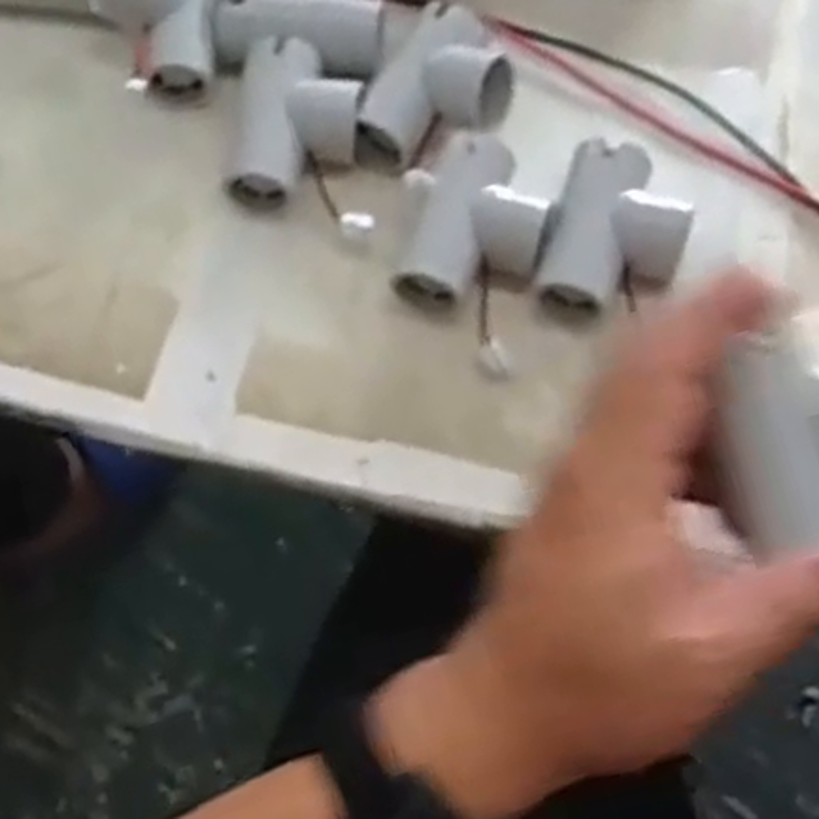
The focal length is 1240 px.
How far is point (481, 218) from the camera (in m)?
0.504
